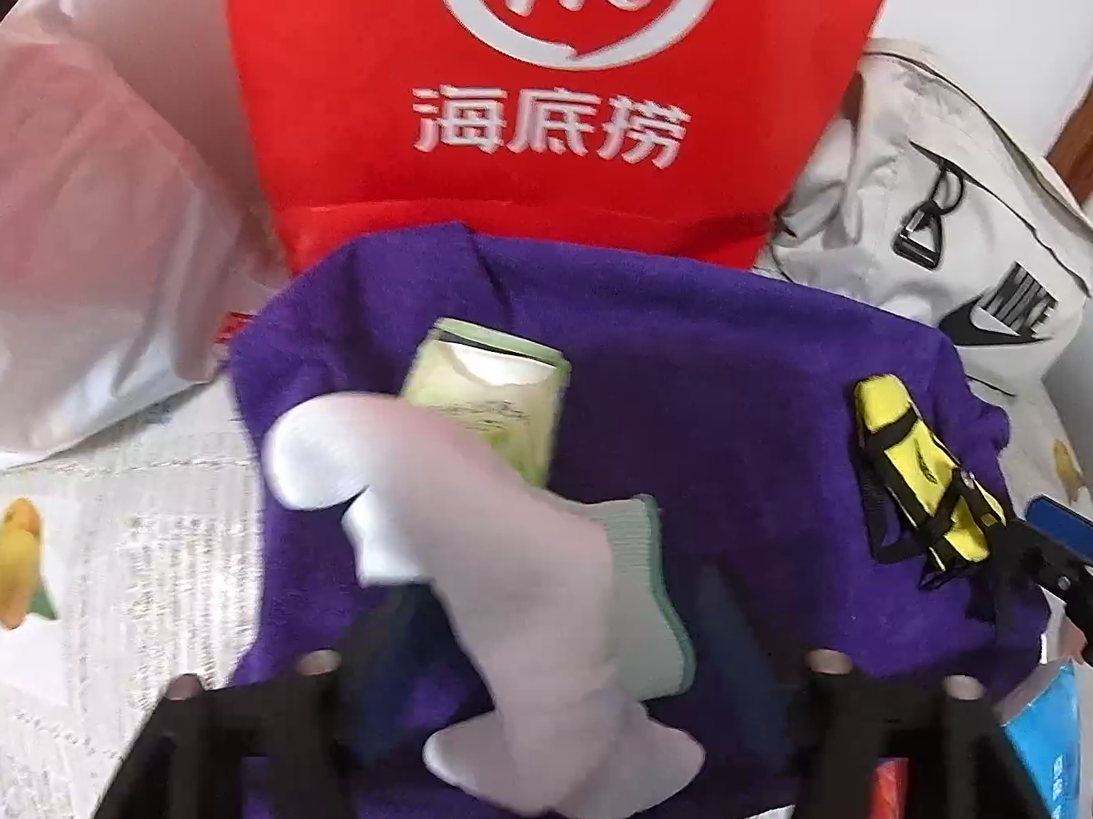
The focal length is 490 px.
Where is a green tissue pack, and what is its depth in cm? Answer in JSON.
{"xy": [494, 396], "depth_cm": 15.7}
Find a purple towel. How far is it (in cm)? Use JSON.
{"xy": [742, 396], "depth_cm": 21.5}
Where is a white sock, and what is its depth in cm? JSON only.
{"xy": [502, 588], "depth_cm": 9.0}
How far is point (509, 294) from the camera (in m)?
0.200
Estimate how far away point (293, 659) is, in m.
0.108
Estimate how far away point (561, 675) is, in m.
0.091
